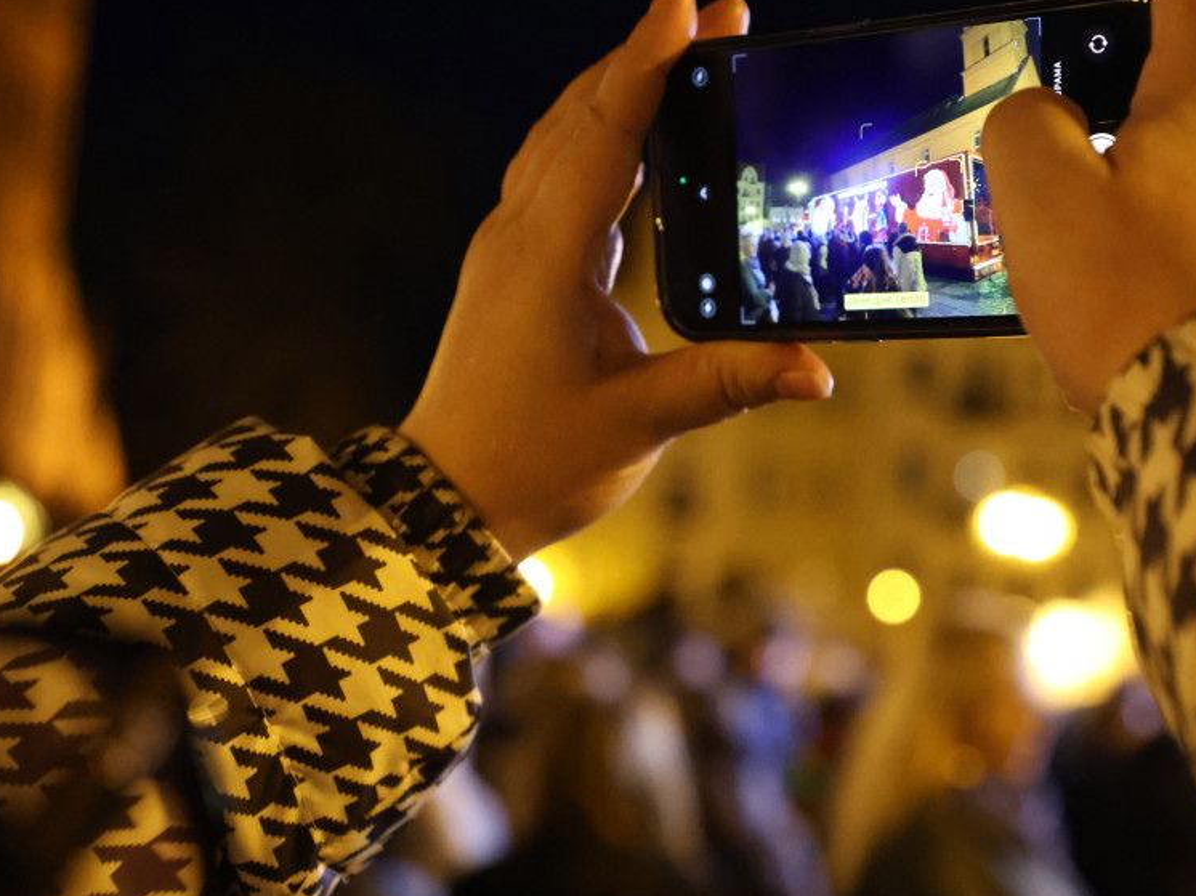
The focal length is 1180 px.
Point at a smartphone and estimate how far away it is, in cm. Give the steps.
Location: (864, 167)
Edges: (658, 271), (1145, 29)
Size in pixels = √((1145 − 658)² + (271 − 29)²) = 544 px
Actual size ≈ 14.6 cm
Depth = focal length × actual size / size in pixels = 1180 × 14.6 / 544 = 31.7 cm
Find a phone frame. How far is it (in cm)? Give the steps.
Location: (715, 157)
Edges: (656, 241), (1148, 20)
Size in pixels = √((1148 − 656)² + (241 − 20)²) = 539 px
Actual size ≈ 15.1 cm
Depth = focal length × actual size / size in pixels = 1180 × 15.1 / 539 = 33.1 cm
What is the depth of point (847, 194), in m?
0.323
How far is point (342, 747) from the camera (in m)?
0.222
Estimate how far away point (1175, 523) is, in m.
0.161
